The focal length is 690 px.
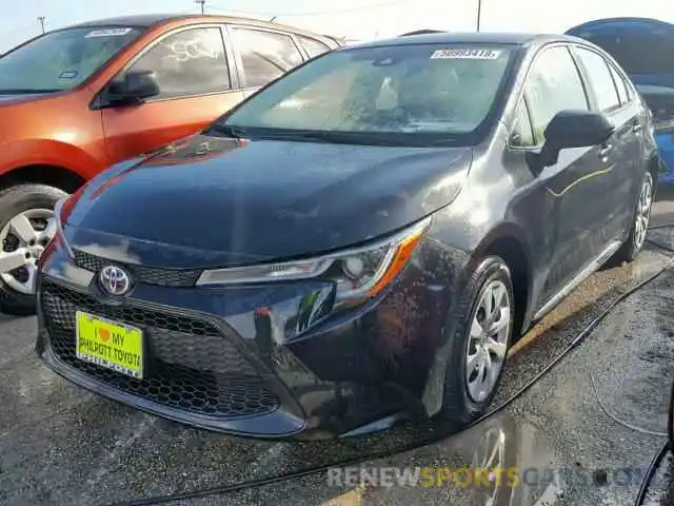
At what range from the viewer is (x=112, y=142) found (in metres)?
3.93

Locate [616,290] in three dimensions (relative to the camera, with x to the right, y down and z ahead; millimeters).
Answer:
(1703, 228, 4199)

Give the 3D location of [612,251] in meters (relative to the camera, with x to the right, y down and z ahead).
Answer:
(1.60, -0.01, 4.01)

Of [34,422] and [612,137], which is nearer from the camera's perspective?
[34,422]

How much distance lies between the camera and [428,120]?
9.70ft

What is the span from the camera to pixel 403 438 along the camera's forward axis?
8.54 feet

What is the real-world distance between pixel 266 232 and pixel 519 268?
46.2 inches

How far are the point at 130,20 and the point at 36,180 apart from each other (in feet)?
4.54

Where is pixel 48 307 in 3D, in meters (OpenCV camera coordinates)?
(-1.05, 0.20, 2.51)

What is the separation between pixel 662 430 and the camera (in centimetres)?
266

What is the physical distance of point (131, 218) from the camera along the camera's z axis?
92.0 inches

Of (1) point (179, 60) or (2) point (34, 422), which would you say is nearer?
(2) point (34, 422)

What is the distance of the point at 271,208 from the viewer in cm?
226

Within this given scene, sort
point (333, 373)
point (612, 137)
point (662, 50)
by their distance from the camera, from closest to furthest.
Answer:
point (333, 373)
point (612, 137)
point (662, 50)

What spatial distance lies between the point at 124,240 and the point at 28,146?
1703 millimetres

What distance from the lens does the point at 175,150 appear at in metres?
3.09

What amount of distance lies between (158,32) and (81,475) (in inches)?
114

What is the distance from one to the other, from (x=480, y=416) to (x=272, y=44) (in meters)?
3.46

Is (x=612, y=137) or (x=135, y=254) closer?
(x=135, y=254)

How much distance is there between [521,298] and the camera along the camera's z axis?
288 cm

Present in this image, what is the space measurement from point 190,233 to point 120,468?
901 millimetres

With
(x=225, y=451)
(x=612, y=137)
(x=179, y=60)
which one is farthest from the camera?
(x=179, y=60)

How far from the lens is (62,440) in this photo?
2607 mm
